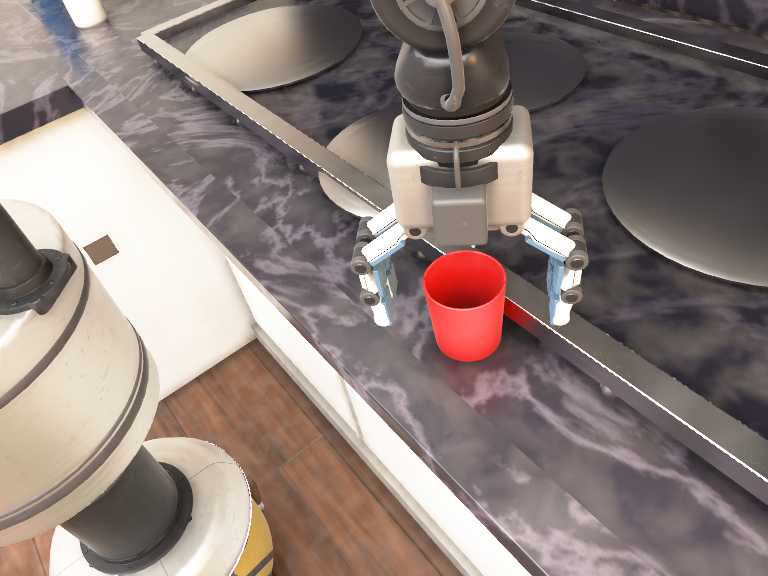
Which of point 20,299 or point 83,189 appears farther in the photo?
point 83,189

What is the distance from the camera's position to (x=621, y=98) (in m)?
0.776

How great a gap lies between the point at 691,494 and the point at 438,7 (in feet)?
1.281

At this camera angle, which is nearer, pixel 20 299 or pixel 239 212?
pixel 20 299

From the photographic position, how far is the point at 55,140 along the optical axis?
1.190 metres

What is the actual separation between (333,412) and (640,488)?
3.734 feet

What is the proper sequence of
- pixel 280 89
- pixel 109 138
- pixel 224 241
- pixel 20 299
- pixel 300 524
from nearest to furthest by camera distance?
pixel 20 299 → pixel 224 241 → pixel 280 89 → pixel 109 138 → pixel 300 524

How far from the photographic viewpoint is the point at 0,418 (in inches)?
23.49

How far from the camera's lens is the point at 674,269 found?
56.8cm

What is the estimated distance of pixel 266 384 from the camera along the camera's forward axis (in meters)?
1.702

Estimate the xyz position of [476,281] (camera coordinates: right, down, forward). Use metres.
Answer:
(0.087, -0.006, 0.566)

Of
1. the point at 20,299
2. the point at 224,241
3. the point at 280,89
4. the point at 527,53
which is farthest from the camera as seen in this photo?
the point at 280,89

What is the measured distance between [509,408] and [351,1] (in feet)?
2.950

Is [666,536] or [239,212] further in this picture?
[239,212]

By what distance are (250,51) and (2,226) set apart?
0.582 meters

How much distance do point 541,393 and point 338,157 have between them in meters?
0.391

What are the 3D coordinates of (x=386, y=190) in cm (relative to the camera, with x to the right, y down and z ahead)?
(0.3, -11.2, 69.0)

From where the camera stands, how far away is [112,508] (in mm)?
887

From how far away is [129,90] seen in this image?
3.481 feet

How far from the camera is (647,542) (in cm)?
43.0

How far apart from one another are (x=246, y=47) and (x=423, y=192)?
31.32 inches

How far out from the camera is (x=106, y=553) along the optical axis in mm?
962

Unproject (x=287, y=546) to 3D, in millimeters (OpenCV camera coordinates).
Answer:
(-221, 592, 1378)
